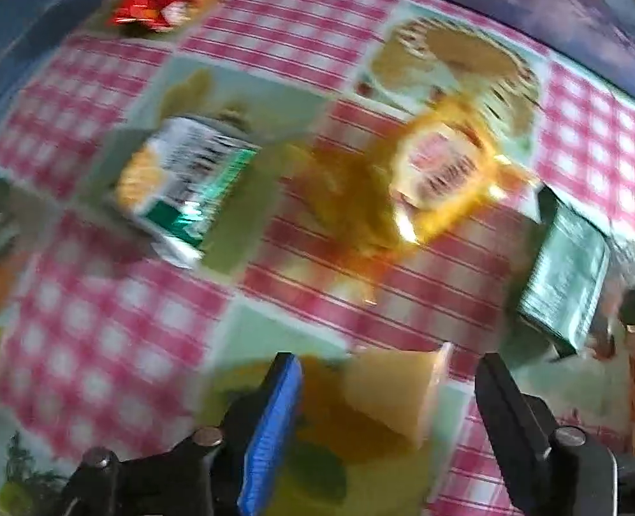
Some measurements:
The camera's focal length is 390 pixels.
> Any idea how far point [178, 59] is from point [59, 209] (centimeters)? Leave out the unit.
12.3
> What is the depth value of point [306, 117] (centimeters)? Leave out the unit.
21.2
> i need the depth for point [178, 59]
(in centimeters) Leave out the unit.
22.9
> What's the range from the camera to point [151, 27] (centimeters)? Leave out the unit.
22.6
